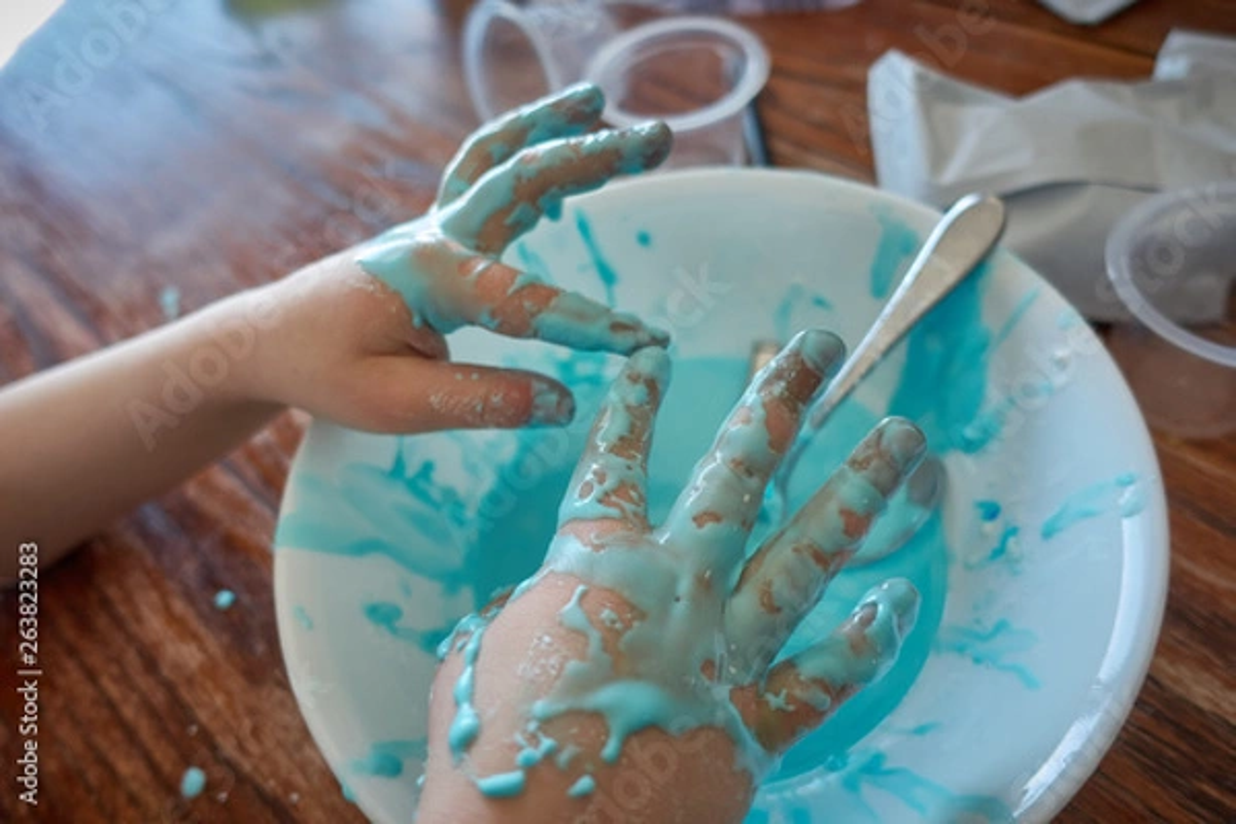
Question: I need to know: is the plastic cup rim near [687, 27] nearer the camera than the spot at pixel [476, 221] is?
Answer: no

Question: Which is farther away in this picture, the spot at pixel [1057, 439] or the clear plastic cup near [1171, 291]?
Answer: clear plastic cup near [1171, 291]

Question: The spot at pixel [40, 670] or the spot at pixel [1113, 3]: which one is nearer the camera?
Answer: spot at pixel [40, 670]

